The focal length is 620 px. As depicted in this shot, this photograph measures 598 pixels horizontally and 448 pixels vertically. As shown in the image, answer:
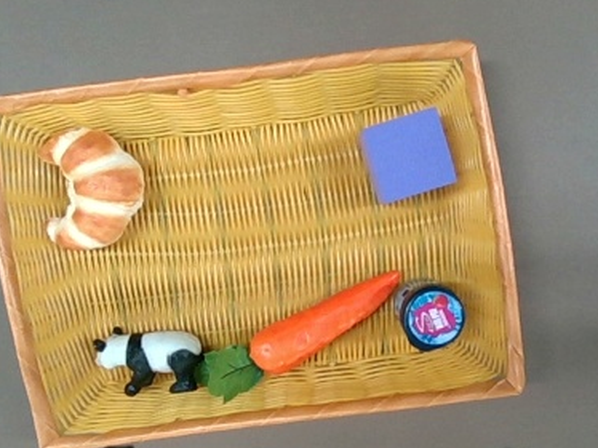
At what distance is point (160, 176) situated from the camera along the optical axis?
1.817 feet

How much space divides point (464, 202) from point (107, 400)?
34.8 centimetres

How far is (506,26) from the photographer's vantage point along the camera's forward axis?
1.762 ft

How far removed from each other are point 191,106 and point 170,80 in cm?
3.0

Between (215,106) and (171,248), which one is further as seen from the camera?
(171,248)

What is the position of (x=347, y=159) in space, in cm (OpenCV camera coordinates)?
(4.3, -5.6, 54.2)

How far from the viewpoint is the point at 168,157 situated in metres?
0.55

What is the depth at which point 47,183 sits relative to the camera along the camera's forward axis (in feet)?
1.79

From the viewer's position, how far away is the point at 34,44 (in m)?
0.56

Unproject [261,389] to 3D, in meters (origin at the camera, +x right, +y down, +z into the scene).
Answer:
(-0.031, 0.141, 0.527)

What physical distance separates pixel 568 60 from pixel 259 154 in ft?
0.94

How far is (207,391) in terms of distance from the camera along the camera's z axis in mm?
531

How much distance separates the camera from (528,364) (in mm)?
541

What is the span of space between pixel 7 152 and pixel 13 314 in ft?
0.42

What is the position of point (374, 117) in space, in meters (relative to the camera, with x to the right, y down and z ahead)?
(0.067, -0.092, 0.542)

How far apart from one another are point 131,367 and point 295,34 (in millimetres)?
317

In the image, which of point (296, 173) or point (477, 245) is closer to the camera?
point (477, 245)

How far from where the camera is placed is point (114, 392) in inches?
21.55

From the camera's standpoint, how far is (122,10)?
558 mm

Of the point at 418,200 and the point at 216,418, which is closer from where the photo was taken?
the point at 216,418

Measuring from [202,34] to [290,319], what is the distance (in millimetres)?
258
